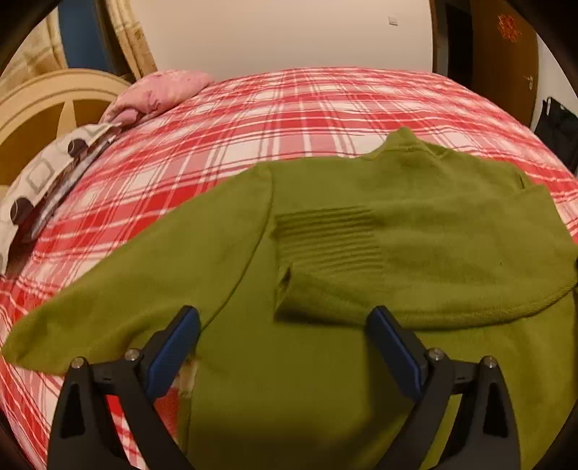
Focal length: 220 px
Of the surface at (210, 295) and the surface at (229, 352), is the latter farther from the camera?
No.
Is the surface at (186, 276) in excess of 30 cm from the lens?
No.
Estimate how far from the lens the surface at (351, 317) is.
10.9 cm.
